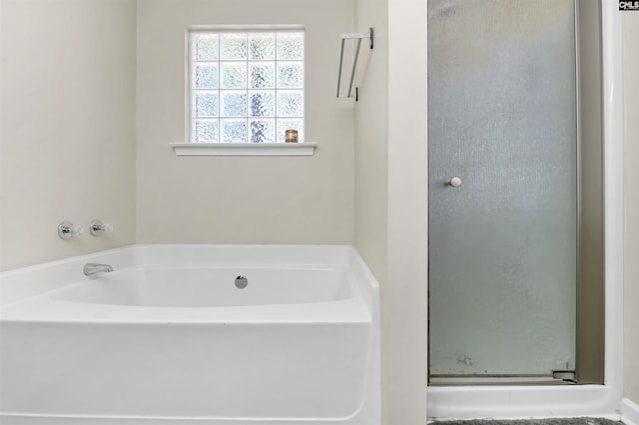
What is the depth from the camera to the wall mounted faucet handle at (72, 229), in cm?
135.9
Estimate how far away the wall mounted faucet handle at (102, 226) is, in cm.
152.7
